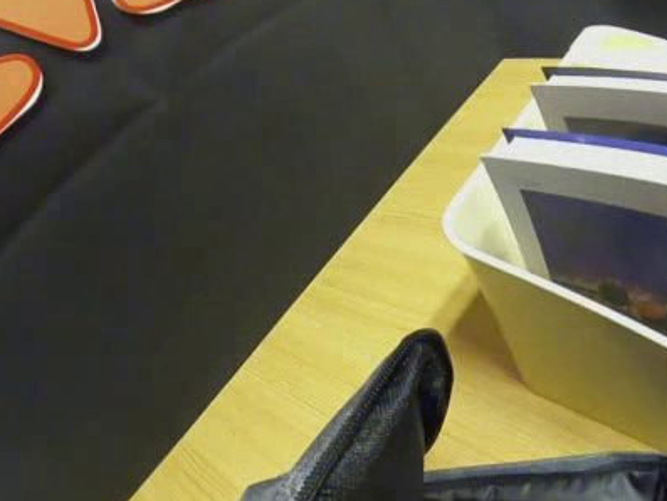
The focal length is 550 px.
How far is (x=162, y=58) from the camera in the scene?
1.406ft

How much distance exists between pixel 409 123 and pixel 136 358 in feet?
1.592

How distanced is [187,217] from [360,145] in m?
0.254

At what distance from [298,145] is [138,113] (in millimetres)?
193

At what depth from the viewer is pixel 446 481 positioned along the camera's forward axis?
0.331 metres

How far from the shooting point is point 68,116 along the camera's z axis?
1.250 ft

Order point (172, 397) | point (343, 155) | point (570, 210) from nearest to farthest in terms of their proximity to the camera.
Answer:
point (570, 210) < point (172, 397) < point (343, 155)

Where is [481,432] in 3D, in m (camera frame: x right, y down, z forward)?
(0.131, 0.166, 0.420)

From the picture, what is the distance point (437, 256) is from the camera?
1.978 ft

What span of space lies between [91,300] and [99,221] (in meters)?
0.082

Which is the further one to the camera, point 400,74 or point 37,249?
point 400,74

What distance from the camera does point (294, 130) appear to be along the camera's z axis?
1.862ft

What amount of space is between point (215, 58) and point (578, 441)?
0.483m

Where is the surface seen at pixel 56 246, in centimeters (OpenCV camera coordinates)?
(-22.5, -1.3, 40.2)

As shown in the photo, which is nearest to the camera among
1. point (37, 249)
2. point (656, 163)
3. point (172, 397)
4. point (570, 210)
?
point (656, 163)

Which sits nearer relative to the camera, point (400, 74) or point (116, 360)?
point (116, 360)

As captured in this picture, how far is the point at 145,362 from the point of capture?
0.499 metres

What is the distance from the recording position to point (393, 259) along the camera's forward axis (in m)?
0.630

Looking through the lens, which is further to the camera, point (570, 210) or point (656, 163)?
point (570, 210)

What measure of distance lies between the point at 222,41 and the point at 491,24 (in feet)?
1.763

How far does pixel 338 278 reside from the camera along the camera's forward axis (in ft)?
2.119

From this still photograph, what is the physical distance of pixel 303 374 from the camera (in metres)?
0.562

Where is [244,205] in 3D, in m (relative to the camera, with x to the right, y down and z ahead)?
(-0.089, -0.053, 0.545)
